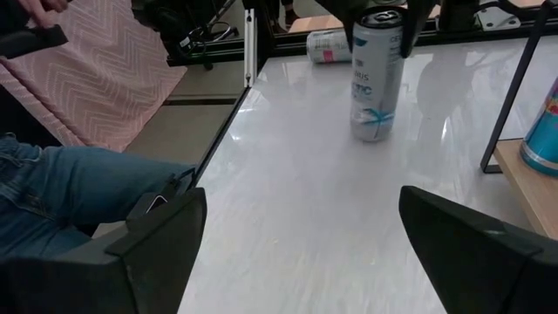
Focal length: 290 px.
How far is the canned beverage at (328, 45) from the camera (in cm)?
50.5
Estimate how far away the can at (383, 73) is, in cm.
31.4
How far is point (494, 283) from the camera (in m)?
0.067
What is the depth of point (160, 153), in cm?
176.4
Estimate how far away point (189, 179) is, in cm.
41.7
